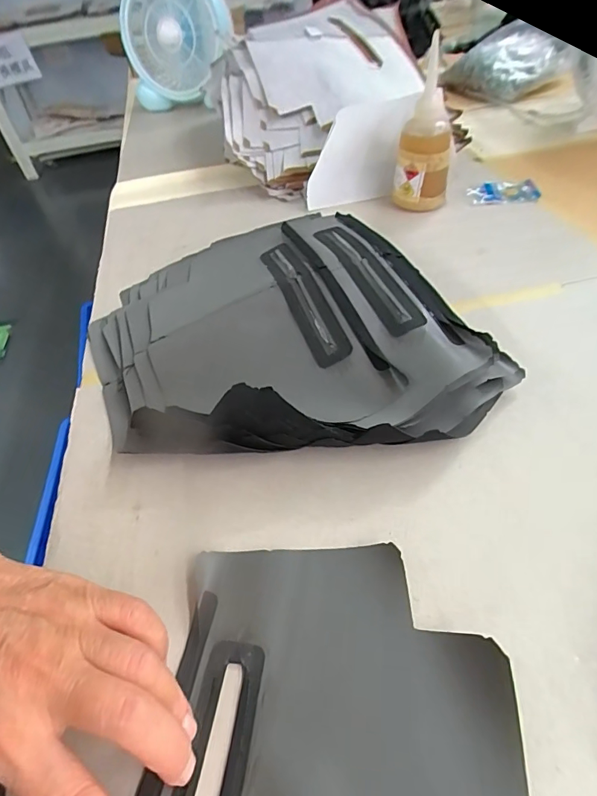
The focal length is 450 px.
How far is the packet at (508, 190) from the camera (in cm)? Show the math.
Endpoints: (466, 195), (538, 189)
Real size ~ 9.5 cm
Apparent size = sqrt((538 - 466)**2 + (195 - 189)**2) = 72 px
Distance = focal length * real size / apparent size = 450 * 9.5 / 72 = 59.4 cm
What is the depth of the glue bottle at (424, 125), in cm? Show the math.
Endpoints: (438, 31), (410, 211)
Real size ~ 21.7 cm
Apparent size = sqrt((438 - 410)**2 + (211 - 31)**2) = 182 px
Distance = focal length * real size / apparent size = 450 * 21.7 / 182 = 53.7 cm
